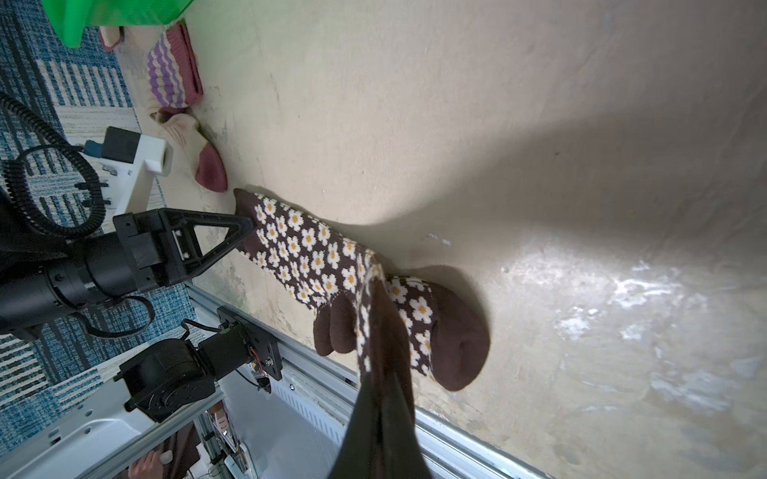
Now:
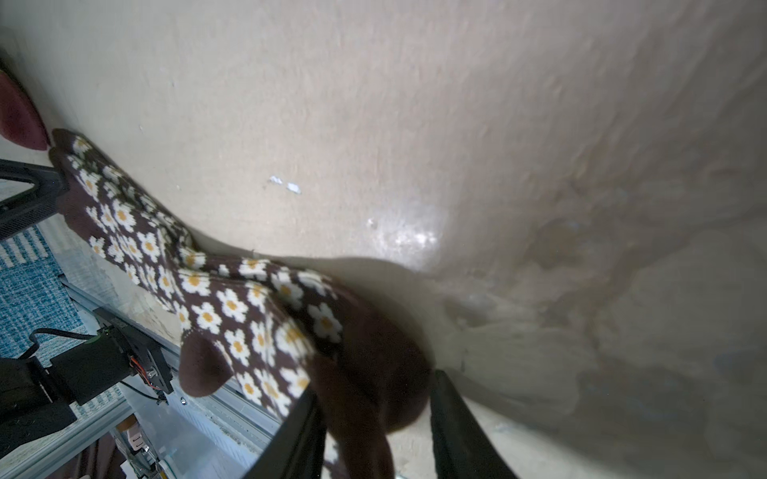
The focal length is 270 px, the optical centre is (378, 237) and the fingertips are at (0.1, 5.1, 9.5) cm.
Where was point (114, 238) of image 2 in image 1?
[274, 248]
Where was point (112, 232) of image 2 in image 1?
[273, 243]
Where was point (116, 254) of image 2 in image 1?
[273, 261]
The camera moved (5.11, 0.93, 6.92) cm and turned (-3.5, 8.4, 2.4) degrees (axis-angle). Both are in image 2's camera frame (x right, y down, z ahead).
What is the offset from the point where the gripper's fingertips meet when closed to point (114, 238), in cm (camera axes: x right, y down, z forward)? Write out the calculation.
Same point in image 1: (274, 248)
Lens distortion: small
Without the rotation = (274, 248) rotated by (3.5, -8.4, -2.4) degrees = (226, 237)
Parallax in x = 226 - 114 = 112 px
Pixels from centre = 226 - 378 = -152 px
Depth = (focal length * move right - pixels from centre * move ahead) / parallax = (270 * 5.11 - (-152) * 6.92) / 112 = (1379.7 - (-1051.84)) / 112 = 2431.54 / 112 = 21.7 cm
Right of the camera = (x - centre x) * depth / focal length = (114 - 378) * 21.7 / 270 = -21.2 cm
Down from the camera = (y - centre y) * depth / focal length = (238 - 237) * 21.7 / 270 = 0.1 cm
From the fingertips = (right, down, depth) - fingertips = (-21.2, 0.1, 21.7) - (0.1, 5.1, 9.5) = (-21.3, -5.0, 12.2) cm
Is that point where the fingertips would close? no
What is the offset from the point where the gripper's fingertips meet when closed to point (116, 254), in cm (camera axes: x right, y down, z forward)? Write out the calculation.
Same point in image 1: (273, 261)
Lens distortion: small
Without the rotation = (273, 261) rotated by (3.5, -8.4, -2.4) degrees = (226, 251)
Parallax in x = 226 - 116 = 110 px
Pixels from centre = 226 - 378 = -152 px
Depth = (focal length * move right - pixels from centre * move ahead) / parallax = (270 * 5.11 - (-152) * 6.92) / 110 = (1379.7 - (-1051.84)) / 110 = 2431.54 / 110 = 22.1 cm
Right of the camera ≈ -21.6 cm
Down from the camera ≈ 1.4 cm
From the fingertips = (right, down, depth) - fingertips = (-21.6, 1.4, 22.1) - (0.1, 5.1, 9.5) = (-21.7, -3.7, 12.6) cm
Is that point where the fingertips would close? no
